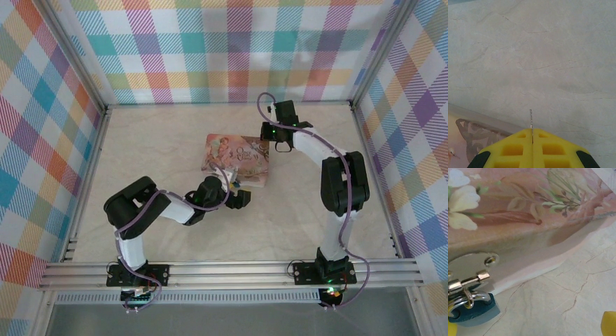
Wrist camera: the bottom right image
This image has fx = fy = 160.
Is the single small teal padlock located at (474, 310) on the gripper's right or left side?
Left.

